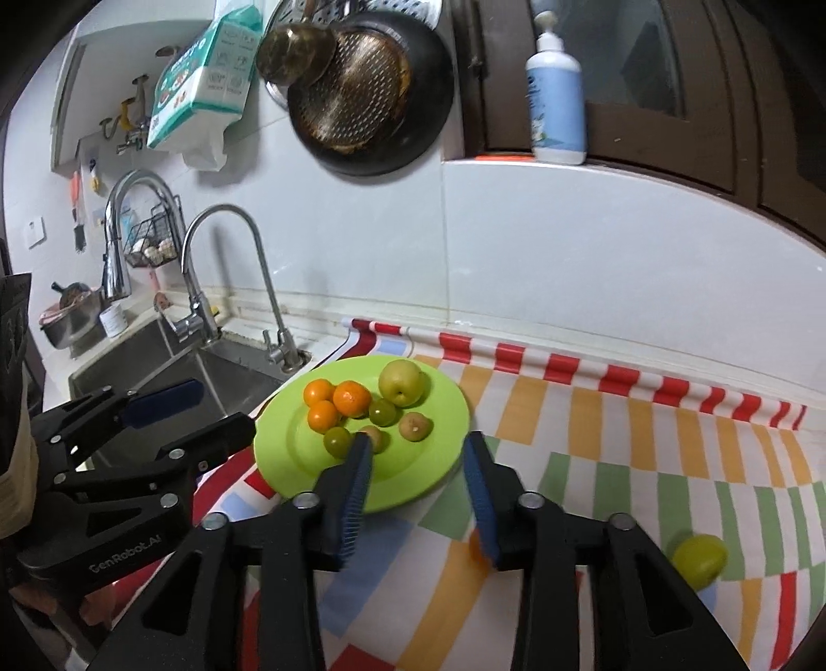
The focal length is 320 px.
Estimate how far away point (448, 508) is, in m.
0.237
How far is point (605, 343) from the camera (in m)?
0.329
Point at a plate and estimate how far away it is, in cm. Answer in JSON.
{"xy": [290, 455], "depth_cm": 28.0}
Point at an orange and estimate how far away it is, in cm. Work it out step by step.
Position in the image: (351, 397)
Edge pixels: (334, 392), (368, 406)
Apparent size = √((368 − 334)² + (406 − 392)²) = 37 px
Real size ≈ 3.8 cm
Distance from the camera = focal length × real size / apparent size = 320 × 3.8 / 37 = 32.9 cm
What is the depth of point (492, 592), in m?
0.173
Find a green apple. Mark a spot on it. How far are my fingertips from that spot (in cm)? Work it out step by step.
Where the fingertips would meet: at (420, 443), depth ≈ 12.9 cm
Green apple: at (402, 381), depth ≈ 31.9 cm
Forward = object depth − fingertip depth = 31.9 − 12.9 = 19.0 cm
Right of the fingertips ≈ -1.6 cm
Down from the fingertips ≈ -1.1 cm
Distance = √(forward² + right² + down²) = √(19.0² + (-1.6)² + (-1.1)²) = 19.1 cm
